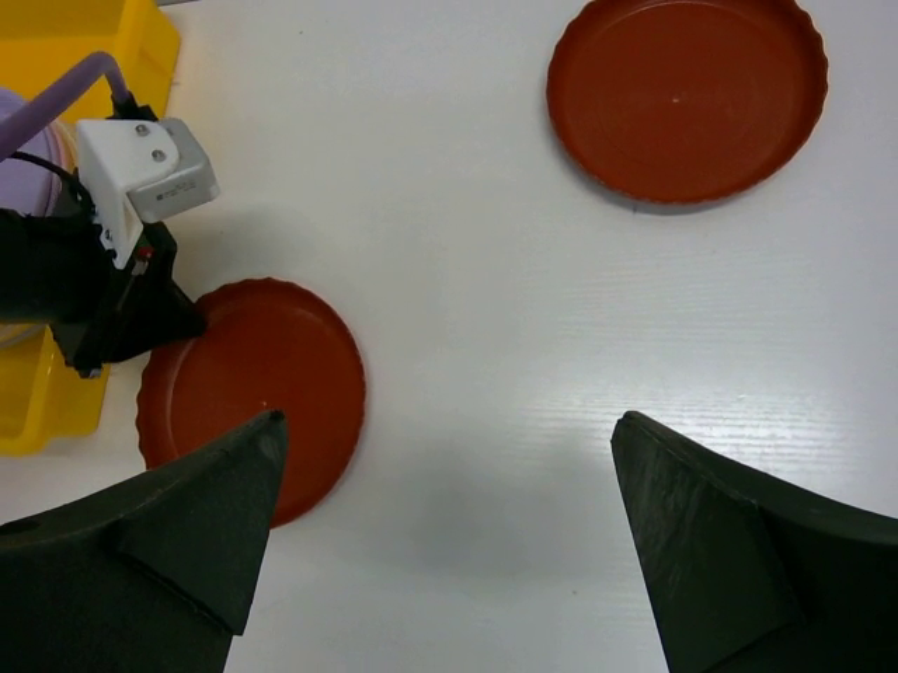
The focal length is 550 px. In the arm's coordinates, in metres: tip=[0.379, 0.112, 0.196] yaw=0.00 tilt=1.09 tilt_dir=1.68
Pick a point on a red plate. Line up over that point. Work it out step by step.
Red plate: pixel (684, 101)
Spot straight below the gripper: (524, 447)
Offset right in the image ≈ 0.118 m
Offset up in the image ≈ 0.229 m
Image right, in the arm's axes = (cos(yaw), sin(yaw)) = (cos(0.00), sin(0.00)) = (1.000, 0.000)
Image up, in the arm's axes = (-sin(yaw), cos(yaw)) = (0.000, 1.000)
Move = offset right × image right + offset up × image up = 0.118 × (1.000, 0.000) + 0.229 × (0.000, 1.000) = (0.118, 0.229) m
Goal = tip + move = (0.379, 0.112) + (0.118, 0.229) = (0.497, 0.341) m
Length of the move = √(0.118² + 0.229²) = 0.258 m
Lined up before the move (within 0.02 m)? 0.258 ≥ 0.02, so no
